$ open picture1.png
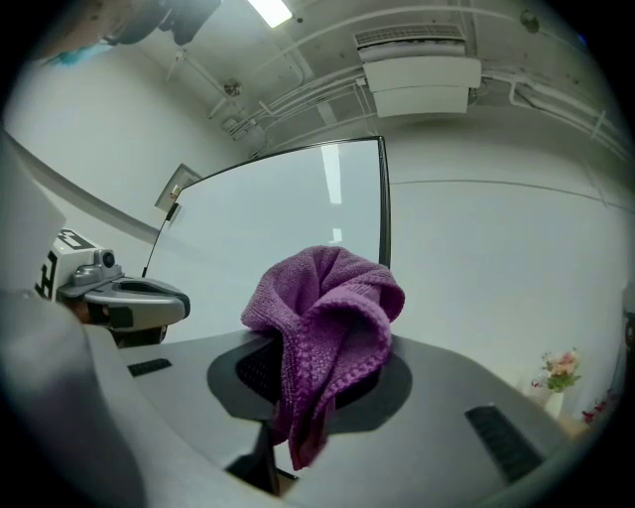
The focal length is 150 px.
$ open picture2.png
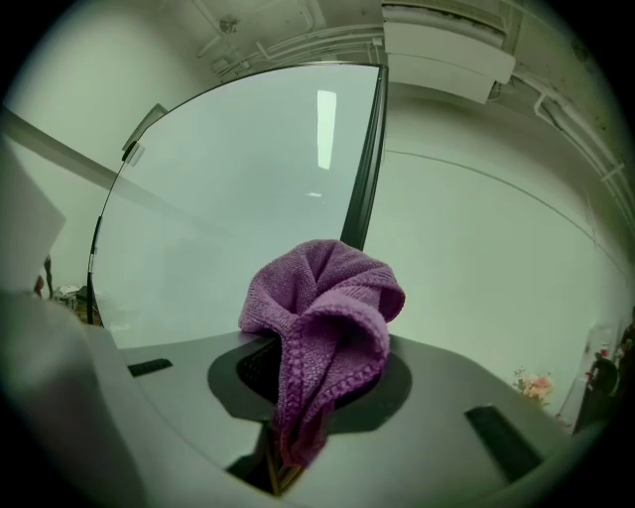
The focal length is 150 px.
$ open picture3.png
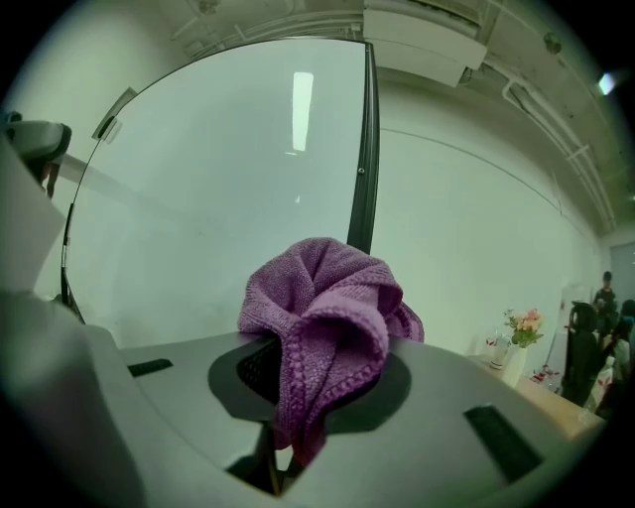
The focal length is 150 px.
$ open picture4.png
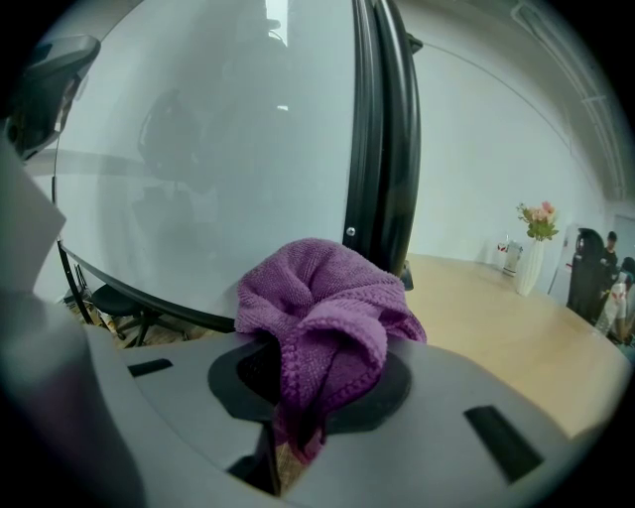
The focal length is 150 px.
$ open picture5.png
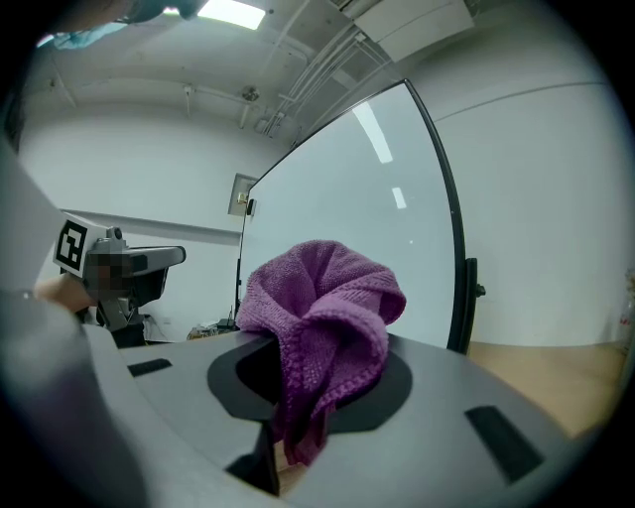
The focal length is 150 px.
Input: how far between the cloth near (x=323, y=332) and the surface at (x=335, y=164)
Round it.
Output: 54 cm
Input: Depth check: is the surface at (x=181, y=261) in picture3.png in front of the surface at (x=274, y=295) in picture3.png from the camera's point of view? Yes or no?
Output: no
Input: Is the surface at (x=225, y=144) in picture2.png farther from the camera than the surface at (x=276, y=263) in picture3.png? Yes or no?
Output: yes
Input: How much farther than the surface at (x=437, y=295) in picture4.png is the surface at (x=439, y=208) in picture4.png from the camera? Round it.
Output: 21 cm
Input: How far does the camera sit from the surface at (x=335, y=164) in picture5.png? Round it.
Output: 48 cm
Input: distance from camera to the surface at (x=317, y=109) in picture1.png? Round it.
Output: 143 cm
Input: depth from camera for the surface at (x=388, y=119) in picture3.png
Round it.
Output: 87 cm
